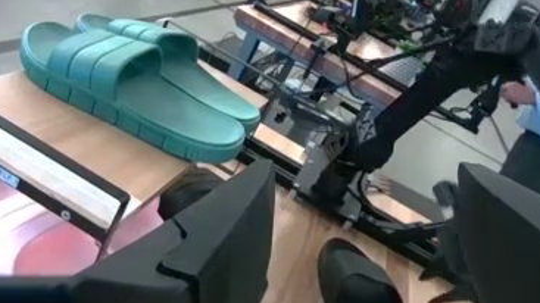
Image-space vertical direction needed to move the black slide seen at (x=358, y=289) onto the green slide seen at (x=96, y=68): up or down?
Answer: Up.
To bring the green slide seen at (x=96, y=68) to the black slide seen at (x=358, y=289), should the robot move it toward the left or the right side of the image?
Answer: Right.
